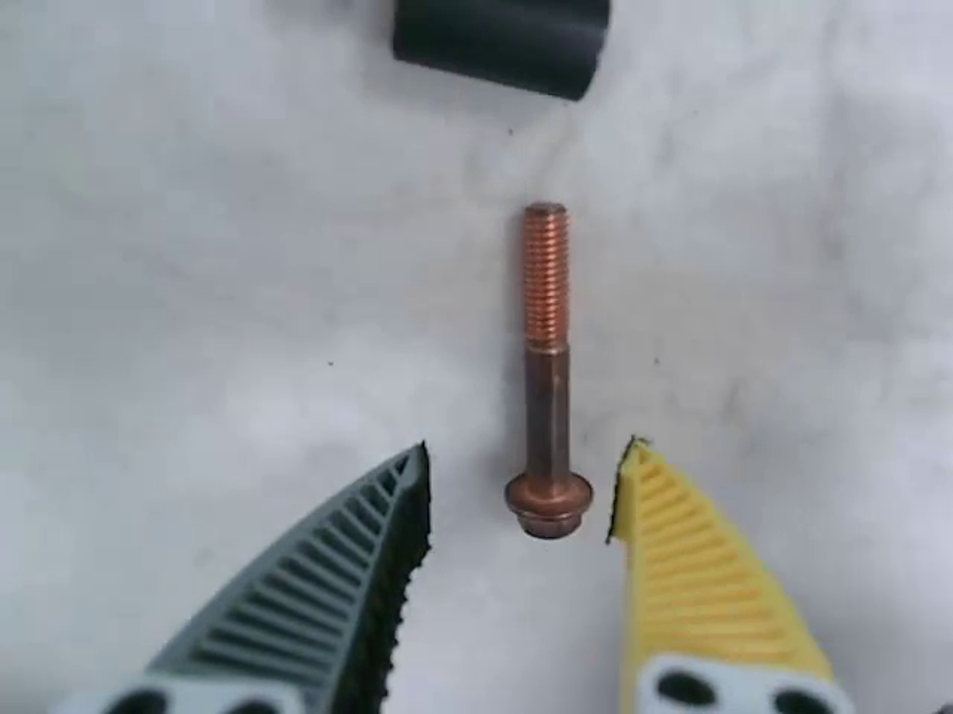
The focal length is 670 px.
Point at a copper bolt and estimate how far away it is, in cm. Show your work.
Location: (547, 374)
Endpoints: (549, 204), (549, 537)
Size in pixels = 537 − 204 = 333 px
True size ≈ 7.8 cm
Depth = focal length × true size ÷ size in pixels = 670 × 7.8 ÷ 333 = 15.7 cm
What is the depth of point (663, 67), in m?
0.135
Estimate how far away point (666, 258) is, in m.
0.150
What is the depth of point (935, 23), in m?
0.133
